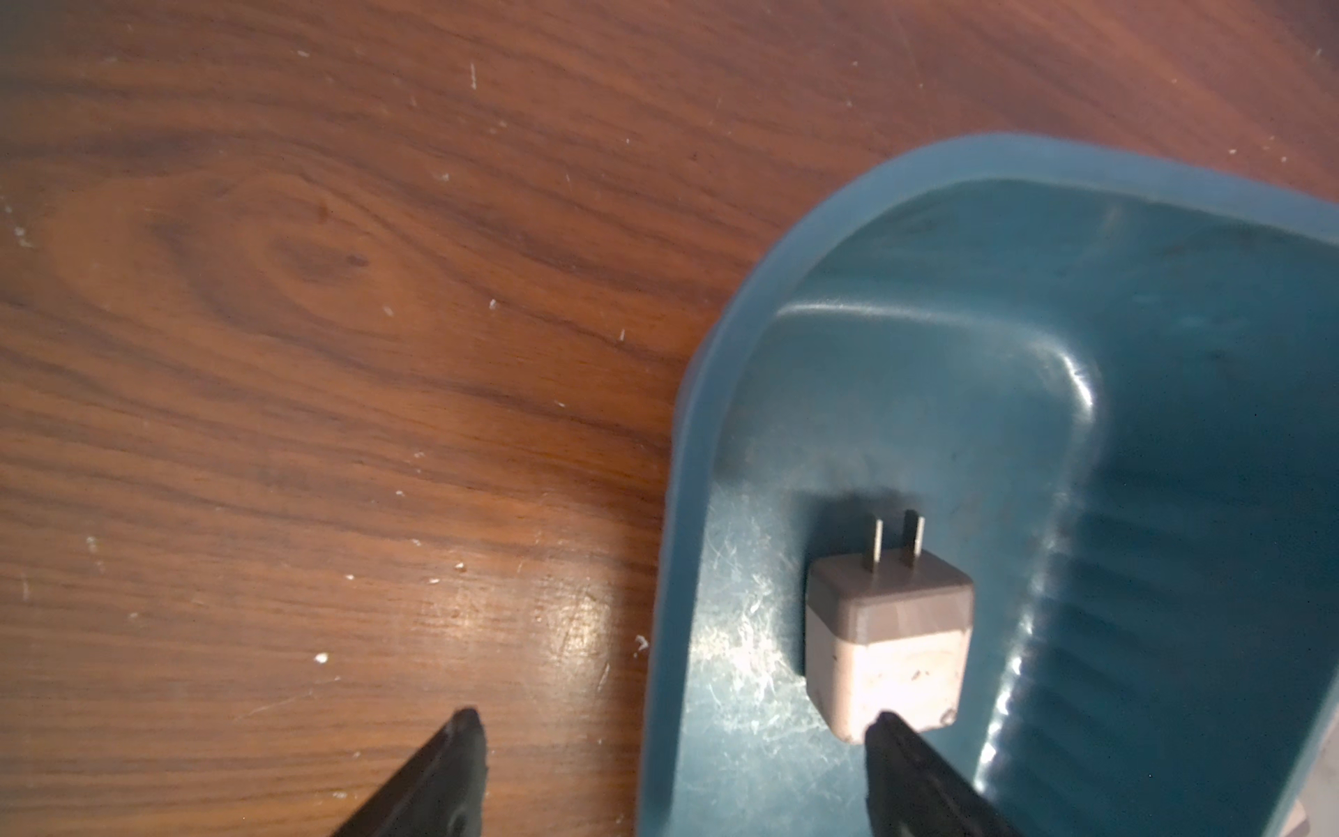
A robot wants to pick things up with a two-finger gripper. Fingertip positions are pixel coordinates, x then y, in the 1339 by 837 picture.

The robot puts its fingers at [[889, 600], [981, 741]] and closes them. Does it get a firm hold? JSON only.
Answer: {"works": false, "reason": "finger_hits_object"}

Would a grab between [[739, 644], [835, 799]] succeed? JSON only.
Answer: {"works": false, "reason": "slips"}

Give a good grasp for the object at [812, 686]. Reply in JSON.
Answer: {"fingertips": [[789, 725], [964, 501]]}

